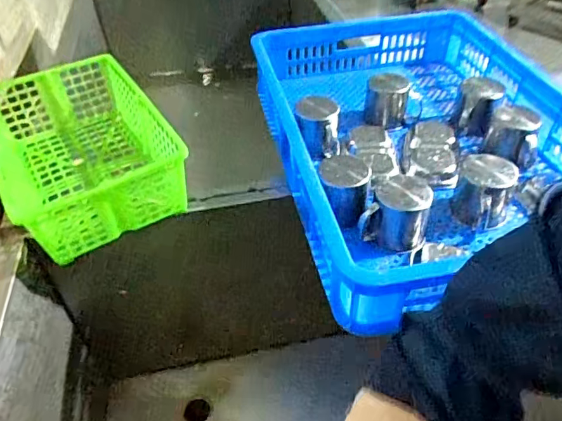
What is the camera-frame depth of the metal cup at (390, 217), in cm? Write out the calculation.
Edge pixels: (405, 175), (387, 250)
Actual size across the line of sight ≈ 9.6 cm
Size in the image = sqrt((405 - 387)^2 + (250 - 175)^2) = 77 px
Focal length ≈ 470 px
Distance = focal length * actual size / size in the image = 470 * 9.6 / 77 = 58.6 cm
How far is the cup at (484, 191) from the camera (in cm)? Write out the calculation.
Edge pixels: (493, 155), (473, 228)
Actual size across the line of sight ≈ 9.7 cm
Size in the image = sqrt((493 - 473)^2 + (228 - 155)^2) = 76 px
Distance = focal length * actual size / size in the image = 470 * 9.7 / 76 = 60.0 cm
